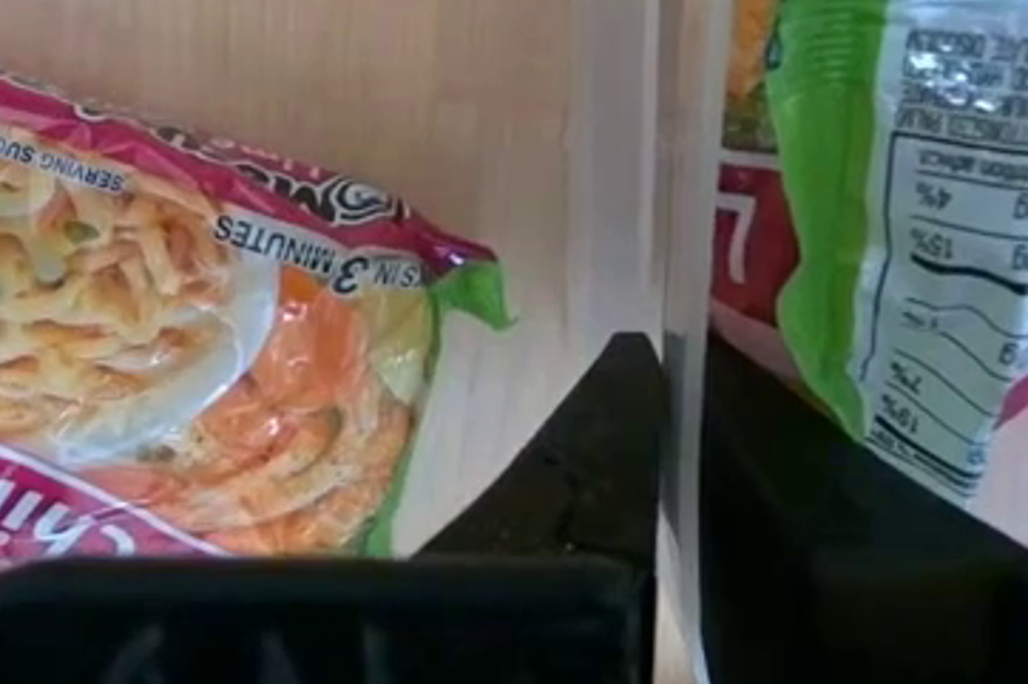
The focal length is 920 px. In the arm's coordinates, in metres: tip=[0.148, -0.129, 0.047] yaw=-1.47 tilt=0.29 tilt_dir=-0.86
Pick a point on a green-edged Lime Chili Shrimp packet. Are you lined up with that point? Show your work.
Green-edged Lime Chili Shrimp packet: at (964, 185)
Where the gripper would land: (538, 253)
Offset right in the image ≈ 0.019 m
Offset up in the image ≈ 0.026 m
Image right, in the arm's axes = (cos(yaw), sin(yaw)) = (cos(-1.47), sin(-1.47)) = (0.101, -0.995)
Image up, in the arm's axes = (-sin(yaw), cos(yaw)) = (0.995, 0.101)
Move = offset right * image right + offset up * image up = 0.019 * (0.101, -0.995) + 0.026 * (0.995, 0.101) = (0.028, -0.016) m
Goal = tip + move = (0.148, -0.129) + (0.028, -0.016) = (0.176, -0.145) m
Distance to move = sqrt(0.028^2 + (-0.016)^2) = 0.032 m
Lined up (within 0.02 m)? 0.032 >= 0.02, so no
